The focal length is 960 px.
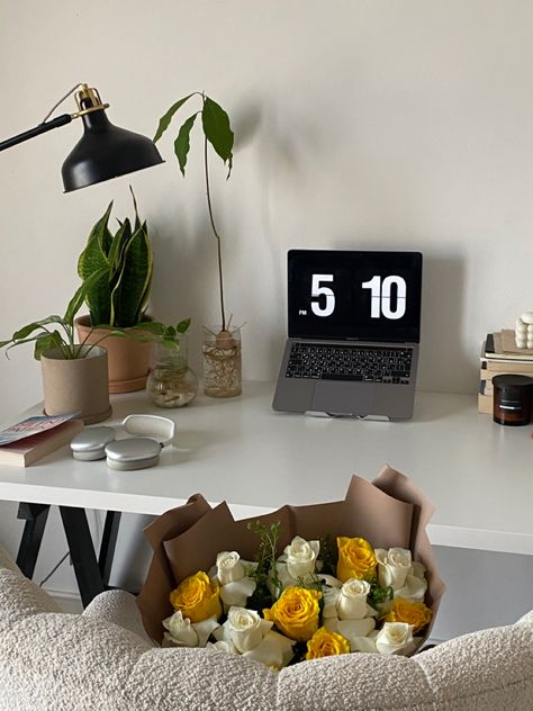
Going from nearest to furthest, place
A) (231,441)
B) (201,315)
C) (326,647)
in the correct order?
1. (326,647)
2. (231,441)
3. (201,315)

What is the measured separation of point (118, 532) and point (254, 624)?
161cm

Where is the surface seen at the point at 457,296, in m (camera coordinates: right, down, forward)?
(0.41, -0.13, 2.04)

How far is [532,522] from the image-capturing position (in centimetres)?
144

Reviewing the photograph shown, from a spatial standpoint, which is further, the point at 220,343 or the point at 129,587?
the point at 129,587

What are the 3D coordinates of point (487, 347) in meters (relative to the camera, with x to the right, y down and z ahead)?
(0.44, -0.02, 1.92)

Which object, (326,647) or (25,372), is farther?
(25,372)

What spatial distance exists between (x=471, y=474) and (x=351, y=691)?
39.0 inches

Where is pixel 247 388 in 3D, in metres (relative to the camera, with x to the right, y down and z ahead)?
(-0.04, 0.07, 2.15)

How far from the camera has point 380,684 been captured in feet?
2.27

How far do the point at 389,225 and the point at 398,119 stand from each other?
0.22 m

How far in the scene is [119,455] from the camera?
168 centimetres

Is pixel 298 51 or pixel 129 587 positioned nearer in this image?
pixel 298 51

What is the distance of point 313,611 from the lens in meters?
0.90

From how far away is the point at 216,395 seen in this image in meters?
2.06

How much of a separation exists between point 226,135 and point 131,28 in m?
0.35

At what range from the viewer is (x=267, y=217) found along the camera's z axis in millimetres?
2115

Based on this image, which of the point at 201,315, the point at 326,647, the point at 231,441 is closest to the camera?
the point at 326,647

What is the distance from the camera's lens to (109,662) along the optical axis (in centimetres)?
71

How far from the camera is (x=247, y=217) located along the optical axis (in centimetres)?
213

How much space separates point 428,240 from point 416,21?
44 centimetres

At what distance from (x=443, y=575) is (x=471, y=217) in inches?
31.8

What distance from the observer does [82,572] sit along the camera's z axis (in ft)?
6.38
